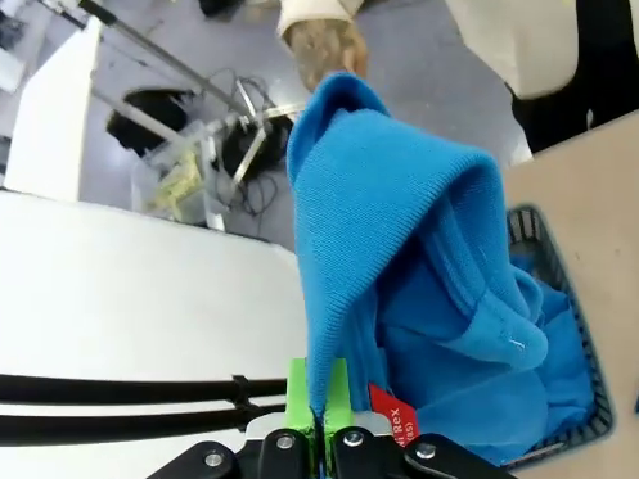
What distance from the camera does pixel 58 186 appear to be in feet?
4.443

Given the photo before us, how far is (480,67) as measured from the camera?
1.660 metres

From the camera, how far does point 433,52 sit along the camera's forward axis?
1772 millimetres

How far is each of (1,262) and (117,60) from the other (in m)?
2.676

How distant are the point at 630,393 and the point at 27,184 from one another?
72.82 inches

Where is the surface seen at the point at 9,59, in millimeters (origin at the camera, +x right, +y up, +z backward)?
(-3505, 2043, -4160)

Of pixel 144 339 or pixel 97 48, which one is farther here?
pixel 97 48

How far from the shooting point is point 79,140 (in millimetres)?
1369

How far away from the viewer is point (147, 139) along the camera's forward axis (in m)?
2.270

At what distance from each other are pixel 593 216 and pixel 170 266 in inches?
40.96

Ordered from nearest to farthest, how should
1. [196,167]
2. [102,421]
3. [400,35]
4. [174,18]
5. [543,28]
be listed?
[102,421] < [543,28] < [400,35] < [196,167] < [174,18]

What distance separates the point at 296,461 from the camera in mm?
99

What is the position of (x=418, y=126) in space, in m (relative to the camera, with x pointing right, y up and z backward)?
(0.377, 0.438, -1.737)

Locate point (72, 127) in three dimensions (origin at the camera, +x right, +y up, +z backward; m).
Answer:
(-0.846, 0.386, -1.417)

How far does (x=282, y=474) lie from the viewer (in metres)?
0.095

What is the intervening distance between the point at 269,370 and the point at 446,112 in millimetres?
1165

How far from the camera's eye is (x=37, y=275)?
870mm

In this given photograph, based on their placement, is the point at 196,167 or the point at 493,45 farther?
the point at 196,167

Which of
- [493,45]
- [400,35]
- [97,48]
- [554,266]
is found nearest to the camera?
[554,266]

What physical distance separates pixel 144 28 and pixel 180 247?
2393 mm

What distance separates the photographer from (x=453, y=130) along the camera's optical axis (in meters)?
1.660

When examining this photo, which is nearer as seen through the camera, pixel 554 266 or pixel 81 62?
pixel 554 266

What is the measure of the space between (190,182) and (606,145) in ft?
5.843
